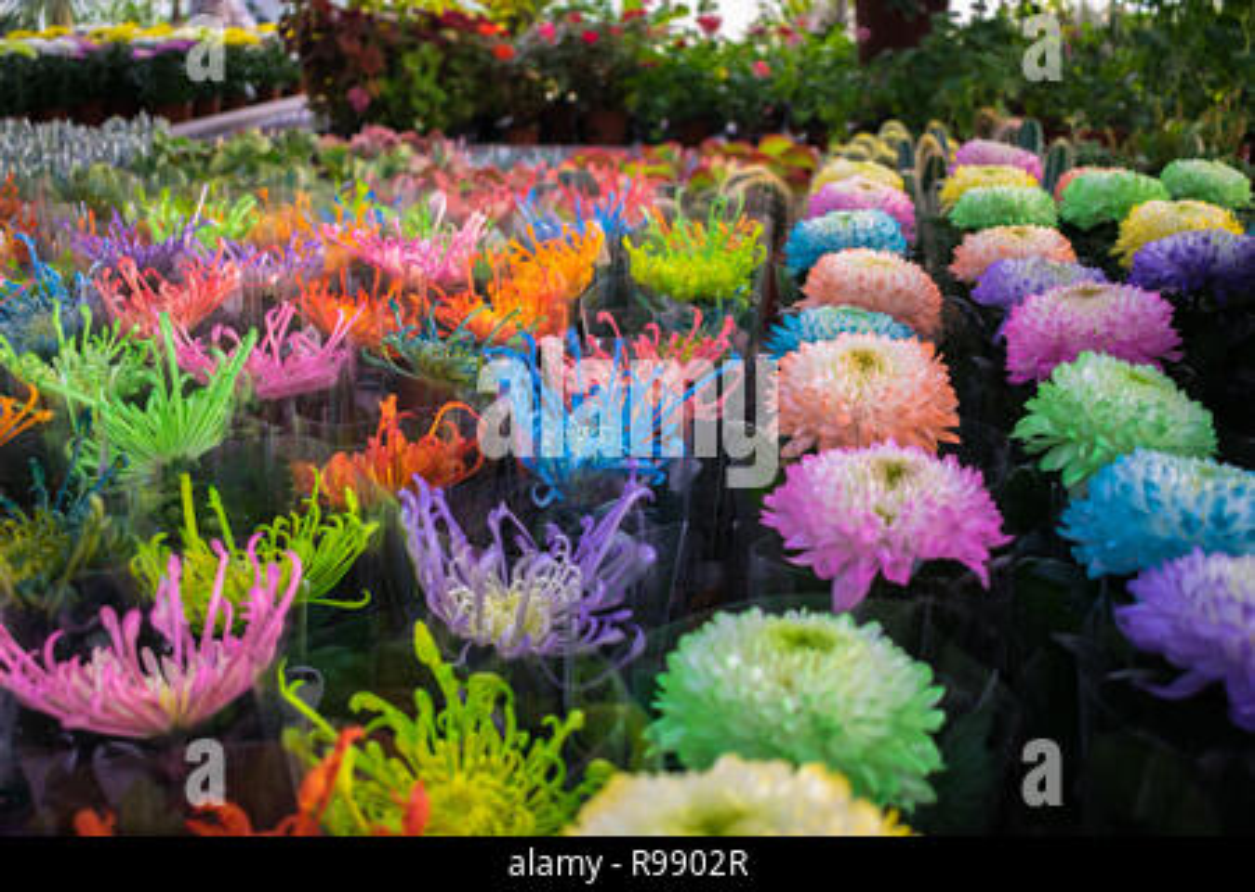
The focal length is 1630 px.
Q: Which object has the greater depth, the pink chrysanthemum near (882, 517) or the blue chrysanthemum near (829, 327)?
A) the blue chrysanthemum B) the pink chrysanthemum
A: A)
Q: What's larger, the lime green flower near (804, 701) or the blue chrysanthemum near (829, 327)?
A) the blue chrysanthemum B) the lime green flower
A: B)
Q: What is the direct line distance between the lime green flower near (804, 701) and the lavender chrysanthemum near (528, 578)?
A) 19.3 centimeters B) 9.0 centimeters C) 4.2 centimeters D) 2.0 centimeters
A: A)
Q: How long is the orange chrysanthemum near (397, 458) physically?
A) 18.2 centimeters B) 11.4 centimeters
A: B)
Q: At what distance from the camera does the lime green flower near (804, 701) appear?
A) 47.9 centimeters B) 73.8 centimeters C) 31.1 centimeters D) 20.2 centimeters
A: B)
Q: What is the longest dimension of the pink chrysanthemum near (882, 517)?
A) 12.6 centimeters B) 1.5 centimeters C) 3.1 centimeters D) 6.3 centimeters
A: A)
